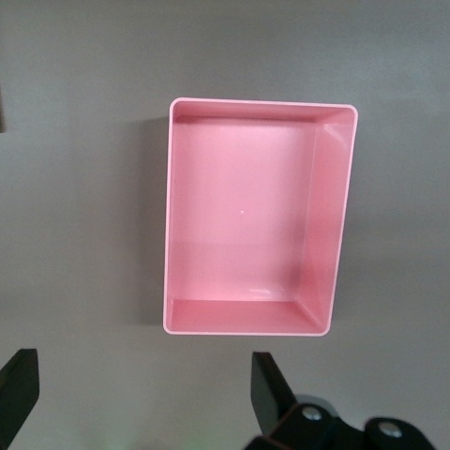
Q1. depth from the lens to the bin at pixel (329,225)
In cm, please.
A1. 51.7 cm or so.

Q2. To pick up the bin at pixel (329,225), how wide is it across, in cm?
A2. Maybe 25.7 cm.

